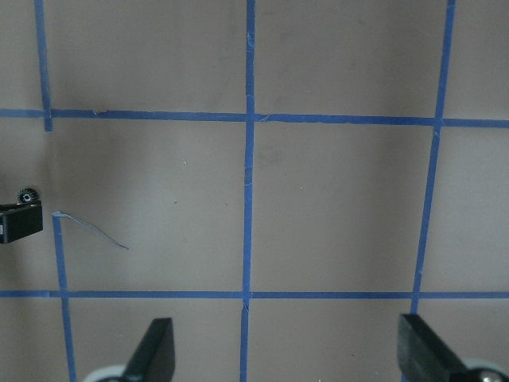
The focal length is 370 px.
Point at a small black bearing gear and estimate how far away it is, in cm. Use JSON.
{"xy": [27, 195], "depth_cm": 46.3}
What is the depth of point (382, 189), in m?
0.483
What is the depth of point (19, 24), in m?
0.422
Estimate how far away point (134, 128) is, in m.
0.453
